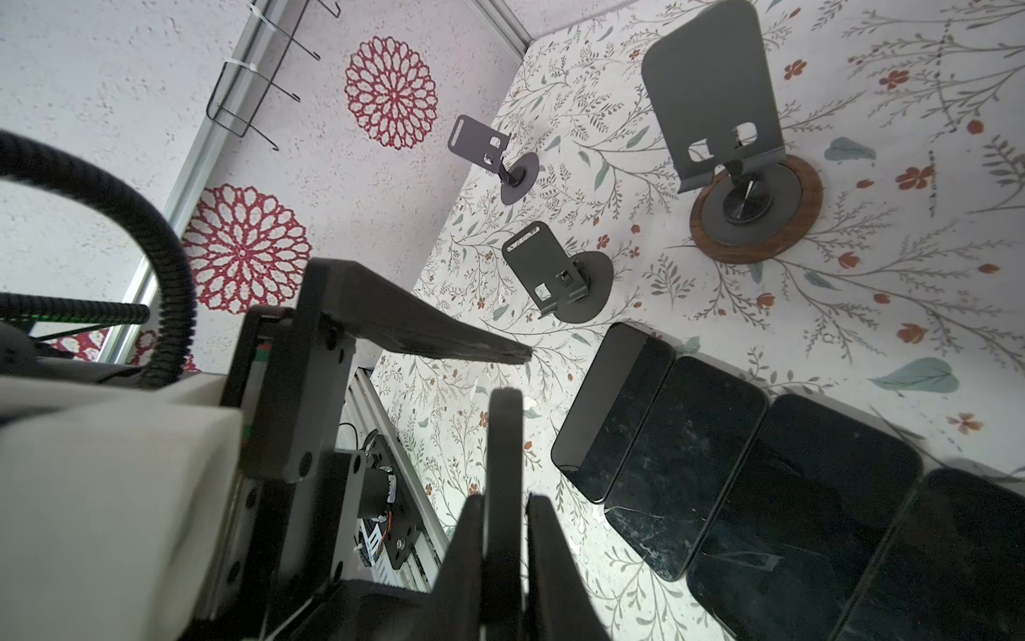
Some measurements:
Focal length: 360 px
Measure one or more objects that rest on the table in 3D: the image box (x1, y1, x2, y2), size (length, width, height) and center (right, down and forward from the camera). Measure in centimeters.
1. gray phone stand: [502, 221, 614, 323]; [8.0, 6.1, 9.6]; [4.8, -4.8, 37.5] cm

